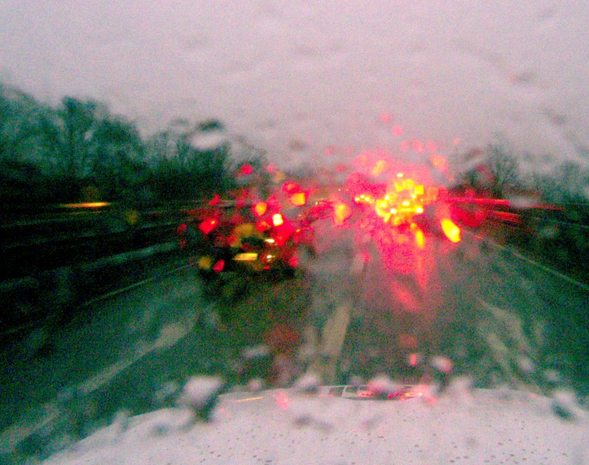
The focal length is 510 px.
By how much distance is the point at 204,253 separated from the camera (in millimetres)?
7955

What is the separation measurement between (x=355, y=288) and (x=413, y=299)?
116cm

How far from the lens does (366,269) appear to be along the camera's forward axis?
10215mm

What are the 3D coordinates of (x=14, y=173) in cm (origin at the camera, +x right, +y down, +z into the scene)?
(-1613, -354, 3252)

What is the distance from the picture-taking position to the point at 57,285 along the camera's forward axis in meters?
9.26

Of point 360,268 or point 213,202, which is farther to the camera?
point 360,268

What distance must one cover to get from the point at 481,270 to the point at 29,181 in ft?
107

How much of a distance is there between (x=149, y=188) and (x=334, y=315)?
43769mm

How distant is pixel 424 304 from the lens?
6832 millimetres

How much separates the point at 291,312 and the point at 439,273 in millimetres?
3512

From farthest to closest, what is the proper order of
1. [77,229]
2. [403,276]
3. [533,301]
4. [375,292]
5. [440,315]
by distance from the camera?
[77,229], [403,276], [375,292], [533,301], [440,315]

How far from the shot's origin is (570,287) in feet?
25.1

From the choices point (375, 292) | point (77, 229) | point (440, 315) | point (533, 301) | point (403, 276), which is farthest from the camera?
point (77, 229)

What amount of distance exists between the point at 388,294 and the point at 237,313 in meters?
2.23

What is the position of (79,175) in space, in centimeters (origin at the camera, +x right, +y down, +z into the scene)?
(-2324, -637, 6047)

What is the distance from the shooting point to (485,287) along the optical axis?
25.9 ft

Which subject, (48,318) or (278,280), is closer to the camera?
(48,318)

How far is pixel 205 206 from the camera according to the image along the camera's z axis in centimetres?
809

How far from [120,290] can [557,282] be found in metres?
7.25

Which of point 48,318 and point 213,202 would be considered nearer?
point 48,318

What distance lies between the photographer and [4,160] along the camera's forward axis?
104 ft

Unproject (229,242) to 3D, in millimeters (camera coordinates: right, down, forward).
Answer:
(-924, 131, 7969)

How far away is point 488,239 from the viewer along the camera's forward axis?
51.2 ft
